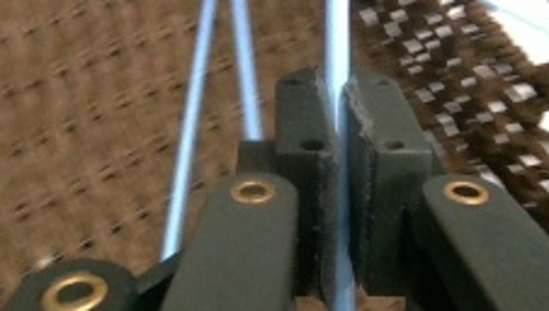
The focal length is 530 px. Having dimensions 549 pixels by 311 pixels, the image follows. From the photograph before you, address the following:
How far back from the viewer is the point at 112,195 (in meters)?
0.20

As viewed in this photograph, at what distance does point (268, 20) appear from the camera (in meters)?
0.25

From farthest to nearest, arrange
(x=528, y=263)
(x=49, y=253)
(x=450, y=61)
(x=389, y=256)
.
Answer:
(x=450, y=61) > (x=49, y=253) > (x=389, y=256) > (x=528, y=263)

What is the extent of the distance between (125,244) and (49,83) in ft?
0.25

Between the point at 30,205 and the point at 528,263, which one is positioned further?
the point at 30,205

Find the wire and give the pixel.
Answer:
[336, 15]

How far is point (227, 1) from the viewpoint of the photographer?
0.832ft

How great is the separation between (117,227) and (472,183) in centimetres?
15.2

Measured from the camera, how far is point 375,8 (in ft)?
0.81

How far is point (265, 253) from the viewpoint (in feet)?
0.22

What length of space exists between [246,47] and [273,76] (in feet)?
0.06

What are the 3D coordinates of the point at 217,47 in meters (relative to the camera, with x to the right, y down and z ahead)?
(-0.026, -0.049, 0.242)

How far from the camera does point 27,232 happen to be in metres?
0.19

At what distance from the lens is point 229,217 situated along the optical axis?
0.240ft

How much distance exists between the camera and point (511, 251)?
6.5 cm

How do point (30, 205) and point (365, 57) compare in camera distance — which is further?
point (365, 57)

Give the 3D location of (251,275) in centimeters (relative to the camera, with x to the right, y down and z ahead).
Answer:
(-0.3, 1.4, 6.2)
